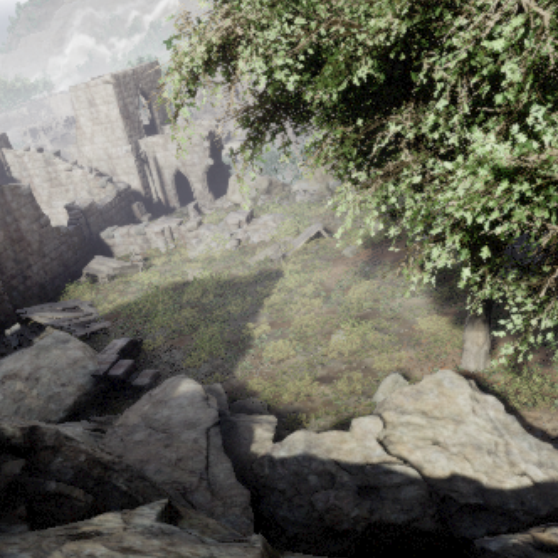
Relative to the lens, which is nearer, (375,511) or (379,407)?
(375,511)

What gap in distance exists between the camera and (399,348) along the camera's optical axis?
51.5 feet

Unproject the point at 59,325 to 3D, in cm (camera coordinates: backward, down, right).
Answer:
(-2160, 194, -931)

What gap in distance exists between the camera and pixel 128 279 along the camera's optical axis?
2769 cm

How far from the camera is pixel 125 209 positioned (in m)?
36.1

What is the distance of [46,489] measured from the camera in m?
6.62

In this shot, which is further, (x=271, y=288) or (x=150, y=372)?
(x=271, y=288)

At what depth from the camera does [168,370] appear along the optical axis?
1766 cm

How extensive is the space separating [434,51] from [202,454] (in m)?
7.71

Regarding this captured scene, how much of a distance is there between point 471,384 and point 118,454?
7076 mm

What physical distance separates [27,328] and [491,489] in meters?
20.7

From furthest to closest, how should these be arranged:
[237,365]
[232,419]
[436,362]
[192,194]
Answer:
[192,194] > [237,365] > [436,362] > [232,419]

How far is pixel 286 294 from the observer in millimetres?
21088

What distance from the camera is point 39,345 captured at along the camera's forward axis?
17.7 meters

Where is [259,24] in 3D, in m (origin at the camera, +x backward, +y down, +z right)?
(-8.14, -3.46, -0.35)

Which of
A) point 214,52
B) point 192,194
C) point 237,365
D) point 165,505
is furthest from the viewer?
point 192,194

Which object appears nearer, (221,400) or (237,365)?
(221,400)

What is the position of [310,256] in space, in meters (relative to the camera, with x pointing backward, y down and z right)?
(-23.92, -0.83, 1.17)

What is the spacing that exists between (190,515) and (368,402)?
8.14 meters

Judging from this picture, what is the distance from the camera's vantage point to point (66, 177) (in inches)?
1456

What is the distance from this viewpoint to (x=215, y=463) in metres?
10.2

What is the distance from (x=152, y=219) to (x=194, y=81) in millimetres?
29159

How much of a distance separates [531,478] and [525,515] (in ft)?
2.06
